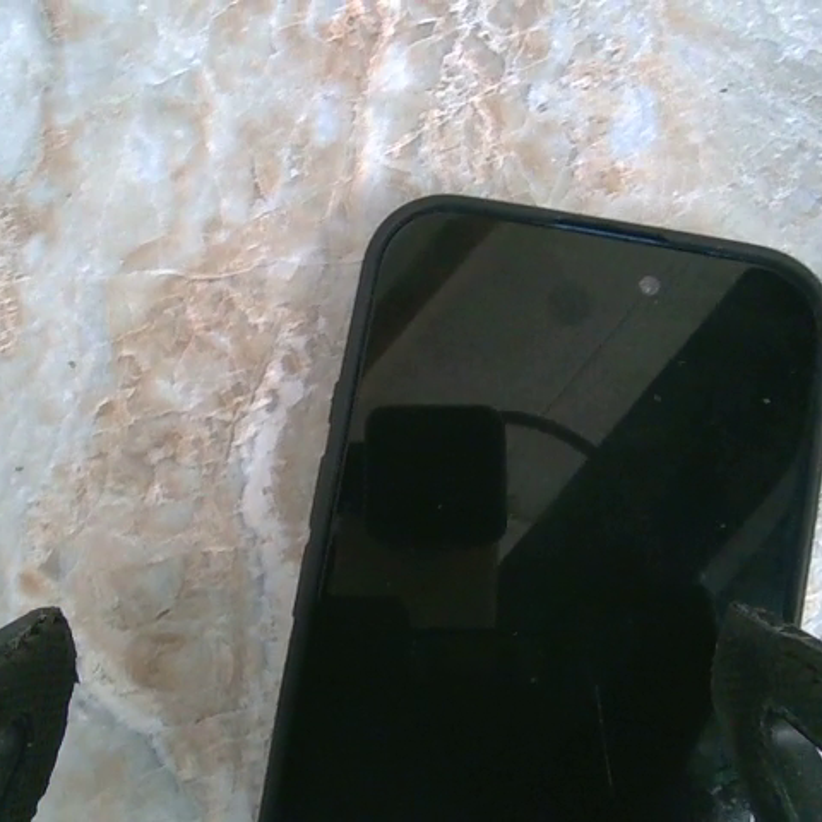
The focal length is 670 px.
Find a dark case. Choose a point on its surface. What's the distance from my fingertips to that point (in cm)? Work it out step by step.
Where the fingertips would meet: at (394, 645), depth ≈ 9.6 cm
Dark case: at (559, 516), depth ≈ 10.1 cm
Forward = object depth - fingertip depth = 10.1 - 9.6 = 0.5 cm
Right of the fingertips ≈ 2.5 cm
Down from the fingertips ≈ -1.8 cm
Straight-line distance = √(forward² + right² + down²) = √(0.5² + 2.5² + (-1.8)²) = 3.1 cm
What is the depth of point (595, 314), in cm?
10.4
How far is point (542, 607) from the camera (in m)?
0.100
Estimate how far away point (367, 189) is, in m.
0.118
